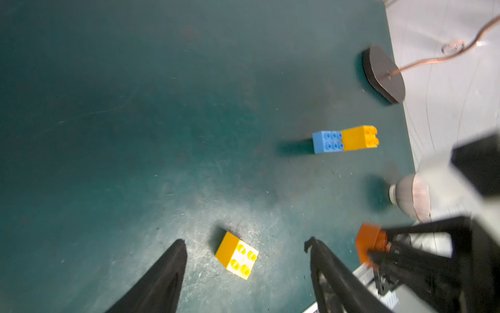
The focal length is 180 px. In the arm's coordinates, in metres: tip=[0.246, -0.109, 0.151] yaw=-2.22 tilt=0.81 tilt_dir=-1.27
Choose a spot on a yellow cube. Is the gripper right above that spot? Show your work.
Yellow cube: pixel (237, 256)
Spot straight below the gripper: (189, 214)
Gap right in the image ≈ 0.047 m
Gap up in the image ≈ -0.042 m
Image right, in the arm's axes = (cos(yaw), sin(yaw)) = (cos(-2.22), sin(-2.22)) = (-0.605, -0.797)
Image up, in the arm's axes = (-sin(yaw), cos(yaw)) = (0.797, -0.605)
Move = gap right × image right + gap up × image up = 0.047 × (-0.605, -0.797) + (-0.042) × (0.797, -0.605) = (-0.062, -0.012) m
Target = tip + move = (0.246, -0.109) + (-0.062, -0.012) = (0.184, -0.121) m
Length of the move = √((-0.062)² + (-0.012)²) = 0.063 m
Lined up (within 0.02 m)? 0.063 ≥ 0.02, so no
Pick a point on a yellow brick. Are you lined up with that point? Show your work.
Yellow brick: pixel (358, 137)
Spot straight below the gripper: (189, 214)
Gap right in the image ≈ 0.233 m
Gap up in the image ≈ 0.099 m
Image right, in the arm's axes = (cos(yaw), sin(yaw)) = (cos(-2.22), sin(-2.22)) = (-0.605, -0.797)
Image up, in the arm's axes = (-sin(yaw), cos(yaw)) = (0.797, -0.605)
Move = gap right × image right + gap up × image up = 0.233 × (-0.605, -0.797) + 0.099 × (0.797, -0.605) = (-0.062, -0.246) m
Target = tip + move = (0.246, -0.109) + (-0.062, -0.246) = (0.184, -0.355) m
Length of the move = √((-0.062)² + (-0.246)²) = 0.254 m
Lined up (within 0.02 m)? 0.254 ≥ 0.02, so no
